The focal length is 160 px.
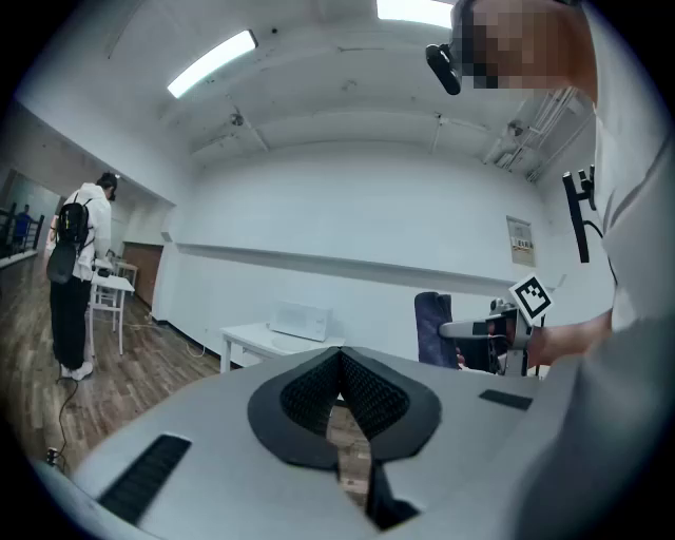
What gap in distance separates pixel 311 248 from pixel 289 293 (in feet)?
1.83

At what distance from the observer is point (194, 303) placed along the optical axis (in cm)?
190.4

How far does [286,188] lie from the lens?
1795mm

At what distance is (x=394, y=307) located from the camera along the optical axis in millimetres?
1472

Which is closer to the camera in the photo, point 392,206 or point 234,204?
point 392,206

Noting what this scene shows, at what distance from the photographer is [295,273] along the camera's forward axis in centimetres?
171.3

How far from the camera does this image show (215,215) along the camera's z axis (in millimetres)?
1945

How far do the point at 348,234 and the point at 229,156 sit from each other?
107.24 inches

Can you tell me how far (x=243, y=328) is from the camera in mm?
1076

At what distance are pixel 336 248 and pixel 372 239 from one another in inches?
13.87

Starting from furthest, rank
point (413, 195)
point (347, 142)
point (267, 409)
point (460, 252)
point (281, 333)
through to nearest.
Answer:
point (347, 142)
point (413, 195)
point (460, 252)
point (281, 333)
point (267, 409)

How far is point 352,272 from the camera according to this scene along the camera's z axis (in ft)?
5.29

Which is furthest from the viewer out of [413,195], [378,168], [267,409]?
[378,168]

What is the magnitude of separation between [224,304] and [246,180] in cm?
177.8

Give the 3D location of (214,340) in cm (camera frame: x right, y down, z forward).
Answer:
(-167.6, 96.6, 172.7)

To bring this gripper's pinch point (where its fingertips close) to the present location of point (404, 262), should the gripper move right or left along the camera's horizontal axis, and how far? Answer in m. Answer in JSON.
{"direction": "right", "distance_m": 0.593}

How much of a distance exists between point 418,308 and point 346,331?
135.7cm

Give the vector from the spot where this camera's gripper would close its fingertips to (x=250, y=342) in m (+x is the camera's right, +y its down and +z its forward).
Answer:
(-0.558, 0.406, 0.758)

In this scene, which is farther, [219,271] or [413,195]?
[219,271]

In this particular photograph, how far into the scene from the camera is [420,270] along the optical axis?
1.41 metres

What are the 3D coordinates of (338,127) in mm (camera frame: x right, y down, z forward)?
(-8, -1825, 1644)

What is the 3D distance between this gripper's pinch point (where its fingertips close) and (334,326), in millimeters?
1512

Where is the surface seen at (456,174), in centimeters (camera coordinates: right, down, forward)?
(140.4, -113.0, 148.2)

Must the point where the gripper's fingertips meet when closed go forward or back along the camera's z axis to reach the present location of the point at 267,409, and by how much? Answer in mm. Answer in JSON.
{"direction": "back", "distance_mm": 65}

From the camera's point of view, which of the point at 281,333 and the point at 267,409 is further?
the point at 281,333

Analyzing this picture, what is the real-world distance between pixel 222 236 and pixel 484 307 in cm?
323.6

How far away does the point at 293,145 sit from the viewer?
77.75 inches
